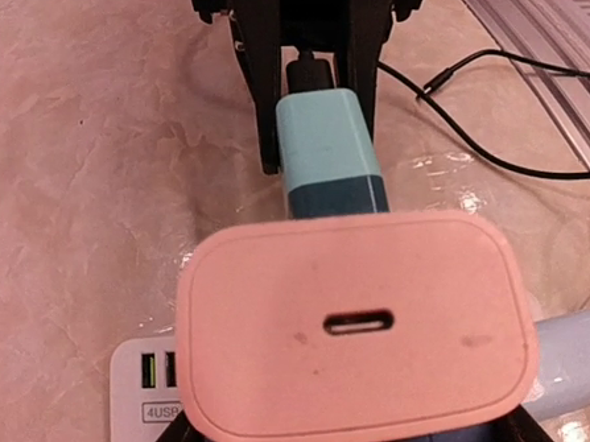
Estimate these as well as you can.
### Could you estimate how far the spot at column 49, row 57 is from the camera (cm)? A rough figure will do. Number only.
31

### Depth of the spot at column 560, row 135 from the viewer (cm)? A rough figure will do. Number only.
24

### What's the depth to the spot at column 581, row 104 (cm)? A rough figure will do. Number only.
25

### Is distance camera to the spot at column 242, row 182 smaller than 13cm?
No.

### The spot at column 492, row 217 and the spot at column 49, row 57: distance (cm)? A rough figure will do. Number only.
33

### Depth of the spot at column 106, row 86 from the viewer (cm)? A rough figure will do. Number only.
28

